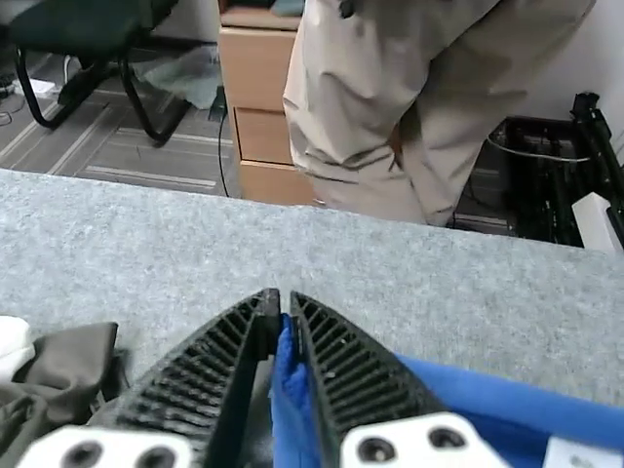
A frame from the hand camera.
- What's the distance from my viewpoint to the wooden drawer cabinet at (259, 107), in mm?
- Roughly 1118 mm
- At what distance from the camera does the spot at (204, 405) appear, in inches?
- Roughly 3.4 in
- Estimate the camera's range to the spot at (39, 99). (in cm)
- Roughly 172.3 cm
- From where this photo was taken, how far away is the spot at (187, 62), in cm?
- Roughly 182.8 cm
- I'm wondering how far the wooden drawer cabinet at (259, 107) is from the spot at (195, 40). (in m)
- Roughly 0.921 m
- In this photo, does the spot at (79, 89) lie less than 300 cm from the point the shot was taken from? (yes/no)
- Yes
